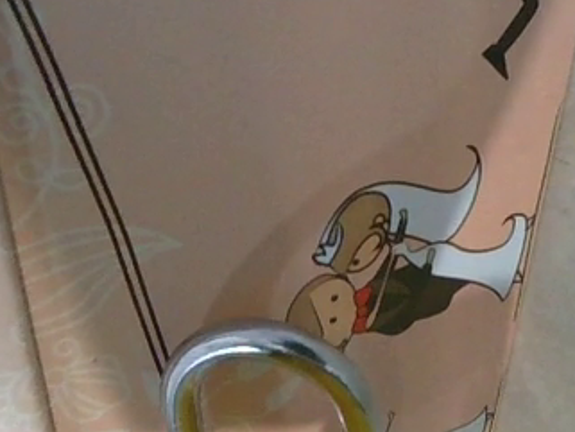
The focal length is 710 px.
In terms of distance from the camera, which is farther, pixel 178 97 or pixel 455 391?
pixel 455 391

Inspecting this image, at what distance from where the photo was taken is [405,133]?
0.08m

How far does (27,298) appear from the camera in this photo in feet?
0.23

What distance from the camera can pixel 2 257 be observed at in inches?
2.61

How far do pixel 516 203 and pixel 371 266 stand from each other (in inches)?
0.98

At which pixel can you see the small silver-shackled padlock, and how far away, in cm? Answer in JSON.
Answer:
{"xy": [264, 337], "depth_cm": 7.9}

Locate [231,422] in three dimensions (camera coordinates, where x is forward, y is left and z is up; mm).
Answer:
(90, 7, -27)

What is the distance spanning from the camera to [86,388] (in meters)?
0.08

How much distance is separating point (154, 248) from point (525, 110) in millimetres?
51

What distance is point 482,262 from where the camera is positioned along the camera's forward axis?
10.0cm

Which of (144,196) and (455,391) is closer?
(144,196)

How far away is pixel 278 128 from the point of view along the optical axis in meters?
0.07

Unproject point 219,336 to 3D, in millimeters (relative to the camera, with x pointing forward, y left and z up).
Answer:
(79, 8, -14)

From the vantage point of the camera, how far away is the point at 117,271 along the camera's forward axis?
73 millimetres

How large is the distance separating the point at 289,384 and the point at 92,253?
3.3 centimetres

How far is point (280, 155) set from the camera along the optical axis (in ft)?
0.25

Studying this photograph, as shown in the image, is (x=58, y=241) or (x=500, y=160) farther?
(x=500, y=160)
